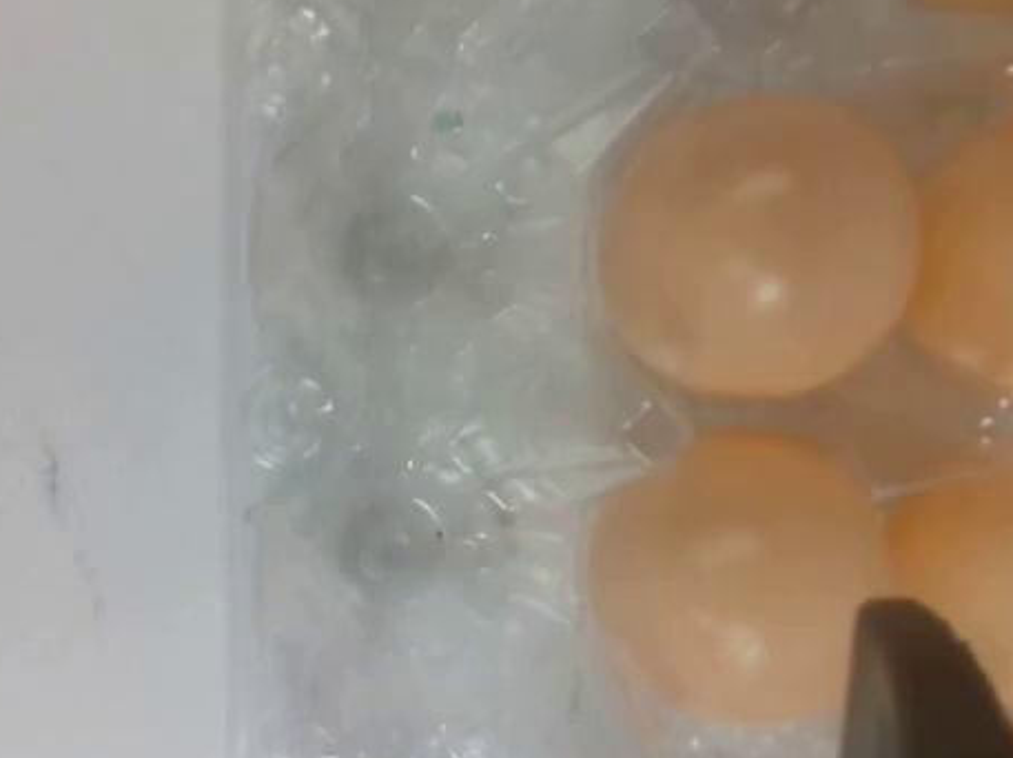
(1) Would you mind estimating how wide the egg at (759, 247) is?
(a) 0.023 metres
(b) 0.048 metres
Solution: (b)
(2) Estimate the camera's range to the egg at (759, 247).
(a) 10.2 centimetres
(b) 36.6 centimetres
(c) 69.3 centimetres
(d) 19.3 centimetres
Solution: (d)
